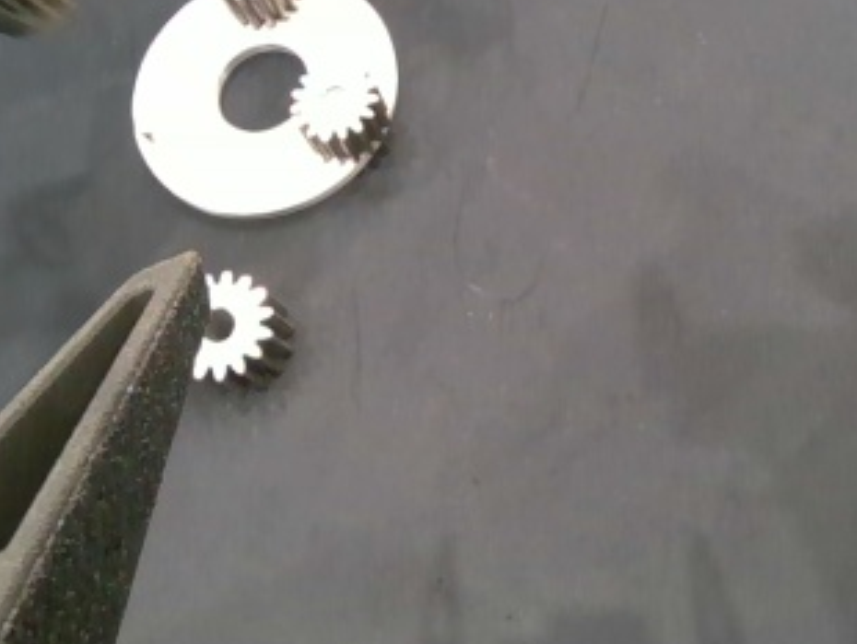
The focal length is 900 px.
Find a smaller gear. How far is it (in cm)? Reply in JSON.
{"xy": [247, 344], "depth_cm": 39.8}
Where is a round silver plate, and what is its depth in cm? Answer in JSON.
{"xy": [247, 172], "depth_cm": 44.4}
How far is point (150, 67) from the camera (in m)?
0.468
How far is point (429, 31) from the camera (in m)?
0.460
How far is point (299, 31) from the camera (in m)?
0.463
